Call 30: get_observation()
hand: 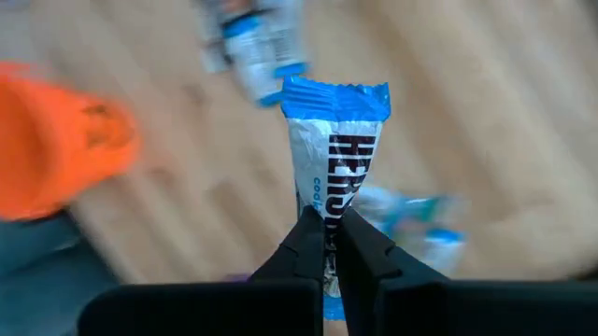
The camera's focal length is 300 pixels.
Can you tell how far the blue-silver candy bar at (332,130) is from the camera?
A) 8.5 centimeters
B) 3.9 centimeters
A)
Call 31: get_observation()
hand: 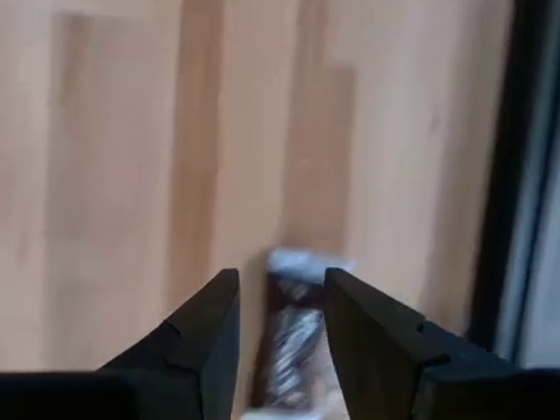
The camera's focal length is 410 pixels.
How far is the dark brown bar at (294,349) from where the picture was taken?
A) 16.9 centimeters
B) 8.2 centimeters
A)
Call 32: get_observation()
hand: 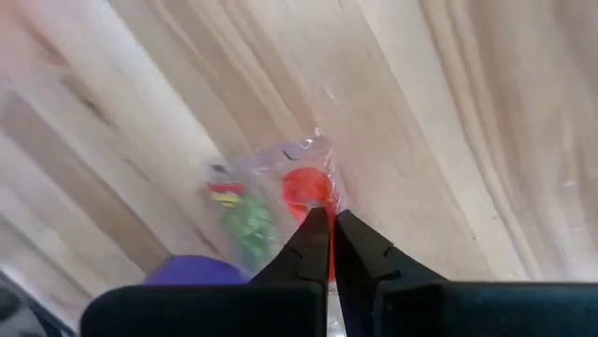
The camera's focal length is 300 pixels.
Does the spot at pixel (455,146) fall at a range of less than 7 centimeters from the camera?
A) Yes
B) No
B)
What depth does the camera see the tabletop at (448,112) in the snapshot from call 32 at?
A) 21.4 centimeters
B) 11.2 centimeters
B)
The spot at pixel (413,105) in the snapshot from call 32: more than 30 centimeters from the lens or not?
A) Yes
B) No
B)
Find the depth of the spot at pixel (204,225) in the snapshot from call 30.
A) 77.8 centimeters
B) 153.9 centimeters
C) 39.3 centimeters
C)
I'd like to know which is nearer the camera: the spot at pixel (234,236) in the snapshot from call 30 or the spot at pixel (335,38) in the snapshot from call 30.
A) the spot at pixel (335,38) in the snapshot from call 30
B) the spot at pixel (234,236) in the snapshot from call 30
A)
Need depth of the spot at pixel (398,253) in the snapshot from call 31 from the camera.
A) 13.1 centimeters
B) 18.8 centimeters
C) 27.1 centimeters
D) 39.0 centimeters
B)
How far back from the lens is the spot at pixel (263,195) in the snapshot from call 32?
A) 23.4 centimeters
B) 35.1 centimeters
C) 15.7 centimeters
C)
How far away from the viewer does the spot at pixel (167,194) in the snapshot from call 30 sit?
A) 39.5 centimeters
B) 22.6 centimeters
A)
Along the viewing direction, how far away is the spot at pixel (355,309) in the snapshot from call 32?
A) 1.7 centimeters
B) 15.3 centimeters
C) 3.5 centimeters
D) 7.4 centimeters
D)
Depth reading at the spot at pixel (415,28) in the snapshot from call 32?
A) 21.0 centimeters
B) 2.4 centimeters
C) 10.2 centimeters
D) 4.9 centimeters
C)
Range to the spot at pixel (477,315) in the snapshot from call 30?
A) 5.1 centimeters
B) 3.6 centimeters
B)
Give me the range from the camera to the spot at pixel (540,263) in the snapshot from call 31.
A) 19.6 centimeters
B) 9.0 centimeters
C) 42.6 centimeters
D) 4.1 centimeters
A)
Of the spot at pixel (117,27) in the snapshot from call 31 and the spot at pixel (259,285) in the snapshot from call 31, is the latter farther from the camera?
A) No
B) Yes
B)
